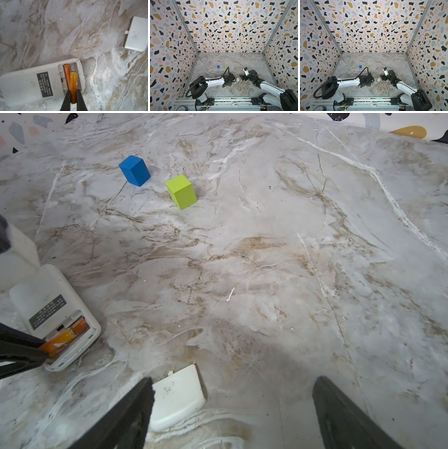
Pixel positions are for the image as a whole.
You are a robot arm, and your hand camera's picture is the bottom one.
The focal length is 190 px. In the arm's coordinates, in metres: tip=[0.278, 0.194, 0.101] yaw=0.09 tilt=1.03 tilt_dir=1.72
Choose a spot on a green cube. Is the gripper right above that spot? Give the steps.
Green cube: pixel (181, 190)
Going straight down, the gripper lands at: (241, 394)
Error right in the picture ≈ -0.076 m
Error up in the picture ≈ 0.236 m
Picture right, in the arm's axes = (cos(yaw), sin(yaw)) = (cos(0.09), sin(0.09)) = (0.996, 0.090)
Picture up, in the arm's axes = (-sin(yaw), cos(yaw)) = (-0.090, 0.996)
Move = error right · picture right + error up · picture up = -0.076 · (0.996, 0.090) + 0.236 · (-0.090, 0.996) = (-0.097, 0.228) m
Goal = tip + move = (0.278, 0.194) + (-0.097, 0.228) = (0.181, 0.422) m
Length of the move = √((-0.097)² + 0.228²) = 0.248 m
Lined up (within 0.02 m)? 0.248 ≥ 0.02, so no
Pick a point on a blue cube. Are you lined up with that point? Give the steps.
Blue cube: pixel (134, 170)
Going straight down, the gripper lands at: (241, 394)
Error right in the picture ≈ -0.163 m
Error up in the picture ≈ 0.299 m
Picture right, in the arm's axes = (cos(yaw), sin(yaw)) = (cos(0.09), sin(0.09)) = (0.996, 0.090)
Picture up, in the arm's axes = (-sin(yaw), cos(yaw)) = (-0.090, 0.996)
Move = error right · picture right + error up · picture up = -0.163 · (0.996, 0.090) + 0.299 · (-0.090, 0.996) = (-0.189, 0.283) m
Goal = tip + move = (0.278, 0.194) + (-0.189, 0.283) = (0.089, 0.477) m
Length of the move = √((-0.189)² + 0.283²) = 0.340 m
Lined up (within 0.02 m)? 0.340 ≥ 0.02, so no
